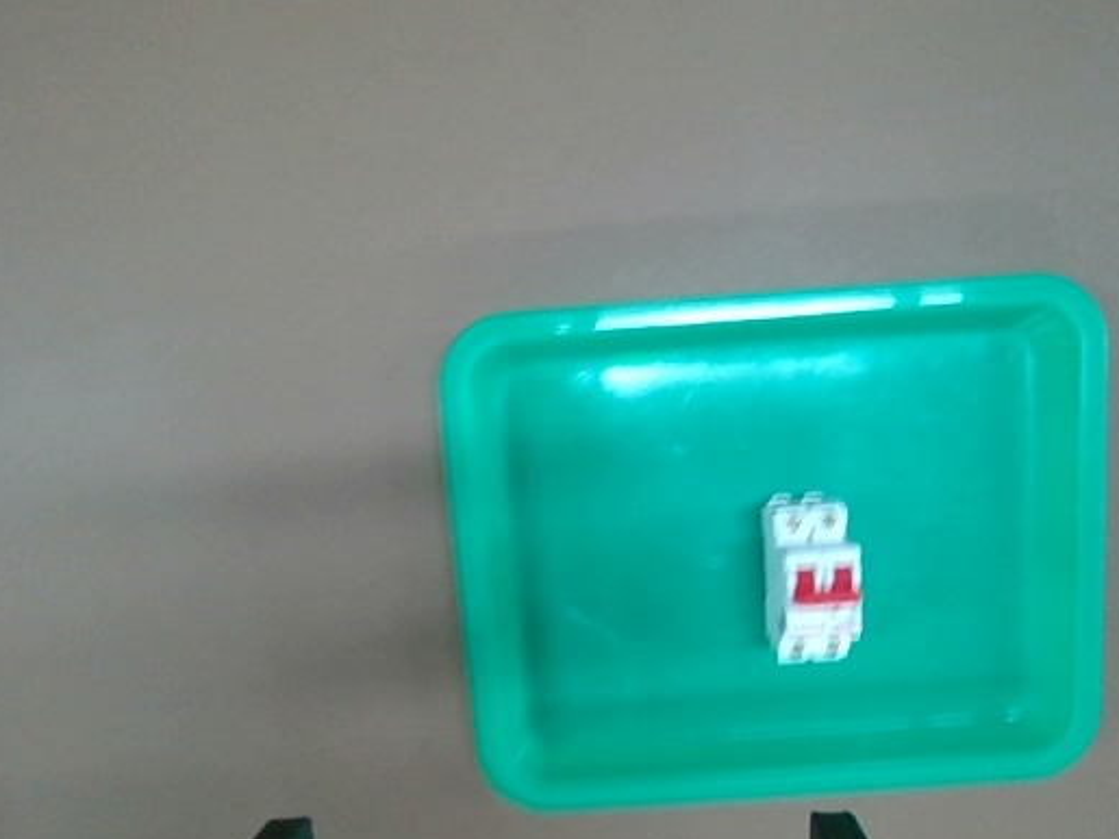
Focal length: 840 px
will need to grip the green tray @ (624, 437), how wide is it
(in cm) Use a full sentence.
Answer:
The real-world width of the green tray @ (624, 437) is close to 33.2 cm.
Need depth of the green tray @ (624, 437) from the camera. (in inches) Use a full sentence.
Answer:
The green tray @ (624, 437) is at a depth of 17.8 in.
